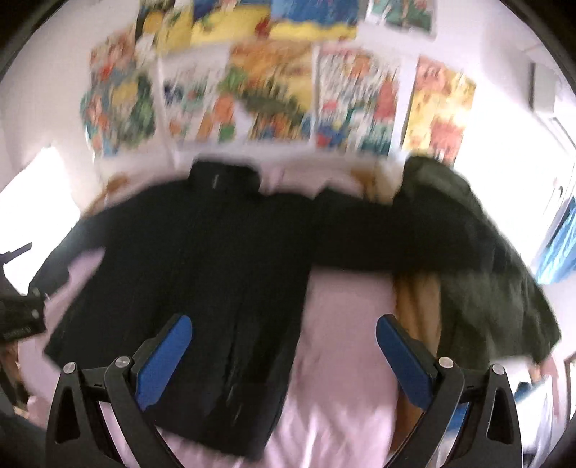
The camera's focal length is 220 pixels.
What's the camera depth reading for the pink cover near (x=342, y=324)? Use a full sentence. Relative to the camera, the pink cover near (x=342, y=324) sits at a depth of 37.3 cm.
